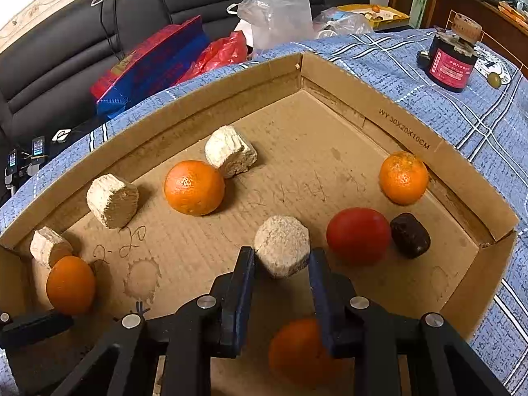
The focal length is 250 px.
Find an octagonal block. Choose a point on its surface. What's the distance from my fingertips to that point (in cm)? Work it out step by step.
Where the fingertips would meet: pixel (281, 257), depth ≈ 12.9 cm
Octagonal block: pixel (282, 251), depth ≈ 11.4 cm
Forward = object depth - fingertip depth = 11.4 - 12.9 = -1.5 cm
Right of the fingertips ≈ 0.0 cm
Down from the fingertips ≈ -0.7 cm
Total distance = √(forward² + right² + down²) = √((-1.5)² + 0.0² + (-0.7)²) = 1.7 cm
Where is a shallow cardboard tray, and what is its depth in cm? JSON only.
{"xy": [463, 168], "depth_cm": 11.9}
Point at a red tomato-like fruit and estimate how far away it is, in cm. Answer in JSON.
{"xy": [359, 236], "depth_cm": 11.1}
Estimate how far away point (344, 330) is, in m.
0.069
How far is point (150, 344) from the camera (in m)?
0.061
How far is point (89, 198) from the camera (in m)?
0.122
